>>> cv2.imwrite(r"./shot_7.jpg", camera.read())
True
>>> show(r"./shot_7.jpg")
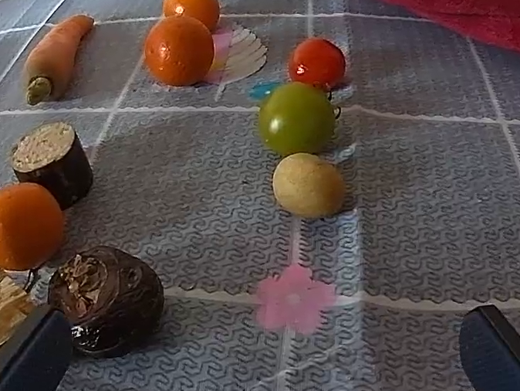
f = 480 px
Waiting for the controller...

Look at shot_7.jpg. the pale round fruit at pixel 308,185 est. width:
2.9cm
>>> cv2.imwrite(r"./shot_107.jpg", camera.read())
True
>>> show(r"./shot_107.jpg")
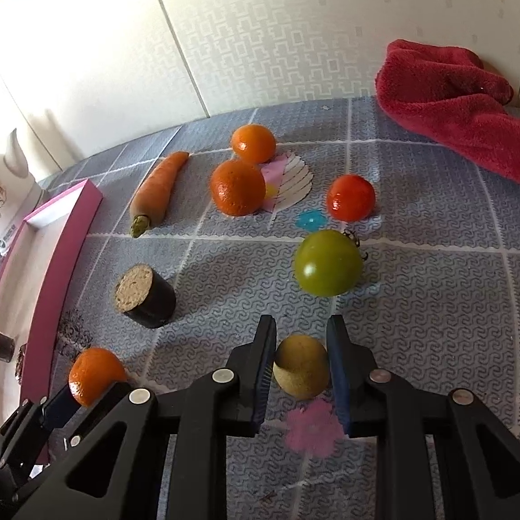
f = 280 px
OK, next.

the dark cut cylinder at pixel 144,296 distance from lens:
13.7cm
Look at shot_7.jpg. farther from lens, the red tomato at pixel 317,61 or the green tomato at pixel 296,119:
The red tomato
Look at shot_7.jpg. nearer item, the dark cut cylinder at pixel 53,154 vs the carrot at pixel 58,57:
The dark cut cylinder
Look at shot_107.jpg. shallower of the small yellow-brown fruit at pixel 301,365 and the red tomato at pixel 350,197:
The small yellow-brown fruit
